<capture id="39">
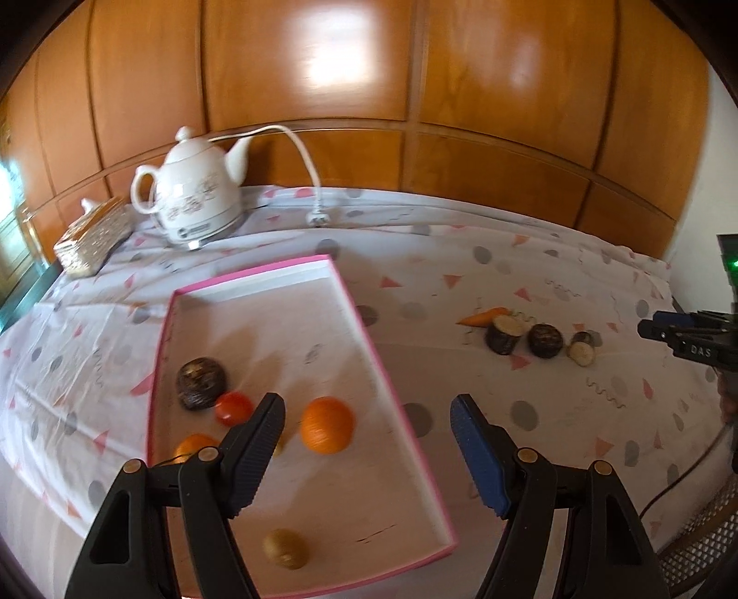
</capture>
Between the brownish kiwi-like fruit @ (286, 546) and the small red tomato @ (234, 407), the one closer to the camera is the brownish kiwi-like fruit.
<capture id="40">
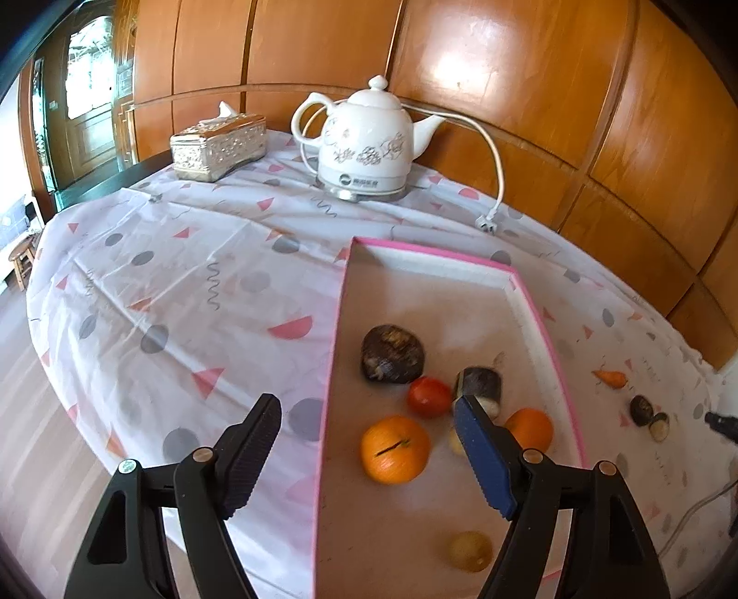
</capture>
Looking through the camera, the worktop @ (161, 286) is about 0.232 m away.
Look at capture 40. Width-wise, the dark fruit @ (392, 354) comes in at 0.046 m.
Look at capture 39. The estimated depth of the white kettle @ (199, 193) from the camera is 0.340 m.
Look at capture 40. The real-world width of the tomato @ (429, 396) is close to 0.031 m.
